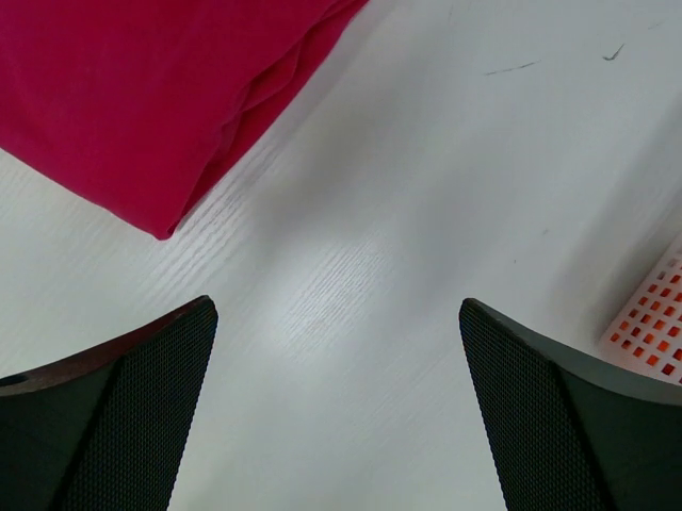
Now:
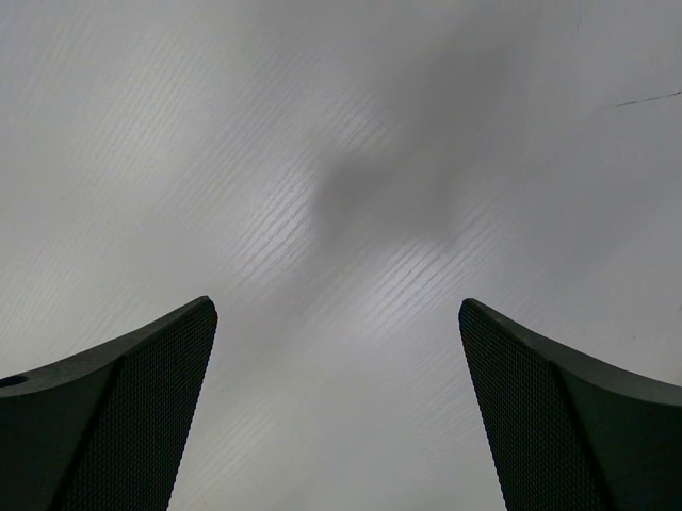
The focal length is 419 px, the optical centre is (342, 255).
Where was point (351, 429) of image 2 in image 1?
[292, 372]
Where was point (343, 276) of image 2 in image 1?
[278, 224]
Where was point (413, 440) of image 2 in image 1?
[349, 375]
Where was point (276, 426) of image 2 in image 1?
[220, 380]
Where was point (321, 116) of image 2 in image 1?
hidden
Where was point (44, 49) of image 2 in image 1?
out of view
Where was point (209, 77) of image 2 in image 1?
hidden
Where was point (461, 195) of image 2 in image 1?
[374, 146]
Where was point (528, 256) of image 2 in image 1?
[430, 196]
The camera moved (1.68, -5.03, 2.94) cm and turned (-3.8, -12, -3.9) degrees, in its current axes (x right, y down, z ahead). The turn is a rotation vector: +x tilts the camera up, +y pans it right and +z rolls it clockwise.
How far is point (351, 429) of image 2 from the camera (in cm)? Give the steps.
Same point in image 1: (292, 372)
Lens distortion: small
Corrected for the turn = (292, 372) rotated by (3.8, 12, 3.9) degrees = (373, 341)
Shift in y = 341 - 429 = -88 px
Pixels from centre = 341 - 255 = 86 px
Depth = (focal length * move down - pixels from centre * move ahead) / shift = (419 * (-5.03) - 86 * 2.94) / (-88) = (-2107.57 - 252.84) / (-88) = -2360.41 / (-88) = 26.8 cm
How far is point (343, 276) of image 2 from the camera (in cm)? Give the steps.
Same point in image 1: (278, 224)
Lens distortion: small
Corrected for the turn = (278, 224) rotated by (3.8, 12, 3.9) degrees = (369, 195)
Shift in y = 195 - 276 = -81 px
Pixels from centre = 195 - 255 = -60 px
Depth = (focal length * move down - pixels from centre * move ahead) / shift = (419 * (-5.03) - (-60) * 2.94) / (-81) = (-2107.57 - (-176.4)) / (-81) = -1931.17 / (-81) = 23.8 cm
